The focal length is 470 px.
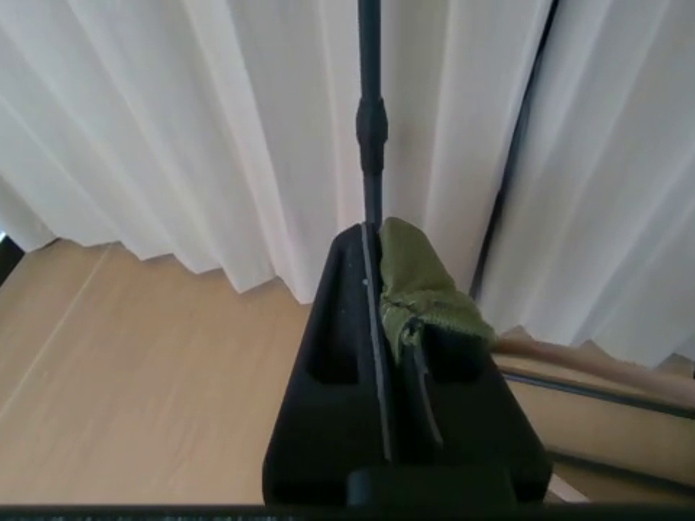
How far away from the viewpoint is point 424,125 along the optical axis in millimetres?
758

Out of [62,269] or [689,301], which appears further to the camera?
[62,269]

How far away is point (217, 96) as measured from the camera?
800mm

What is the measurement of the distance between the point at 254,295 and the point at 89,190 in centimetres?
50.6

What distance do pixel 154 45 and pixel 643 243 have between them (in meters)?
0.85

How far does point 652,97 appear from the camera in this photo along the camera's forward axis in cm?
59.7

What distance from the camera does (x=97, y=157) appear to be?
103.2 cm

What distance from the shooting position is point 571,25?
19.94 inches

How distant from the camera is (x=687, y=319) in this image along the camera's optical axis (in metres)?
0.91

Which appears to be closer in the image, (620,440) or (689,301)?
(689,301)

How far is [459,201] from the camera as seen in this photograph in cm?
83.1

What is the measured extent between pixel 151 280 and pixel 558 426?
1.18 m

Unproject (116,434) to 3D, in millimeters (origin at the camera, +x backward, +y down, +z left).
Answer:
(-1199, 448, 593)

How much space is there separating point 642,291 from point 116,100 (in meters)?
1.06

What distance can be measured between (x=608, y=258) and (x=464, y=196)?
280 millimetres

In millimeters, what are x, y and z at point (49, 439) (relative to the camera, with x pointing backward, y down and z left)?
(-1214, 467, 776)

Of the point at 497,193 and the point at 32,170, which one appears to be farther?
the point at 32,170

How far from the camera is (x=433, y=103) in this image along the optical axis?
0.72 meters

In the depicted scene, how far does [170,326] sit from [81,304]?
31.0 cm

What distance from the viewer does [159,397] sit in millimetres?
1236

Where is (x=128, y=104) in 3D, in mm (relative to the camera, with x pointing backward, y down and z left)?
(-819, -273, 384)

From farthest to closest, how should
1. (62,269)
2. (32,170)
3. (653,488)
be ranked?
(62,269) > (32,170) > (653,488)

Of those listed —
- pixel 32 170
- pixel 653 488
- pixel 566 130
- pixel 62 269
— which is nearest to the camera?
pixel 566 130
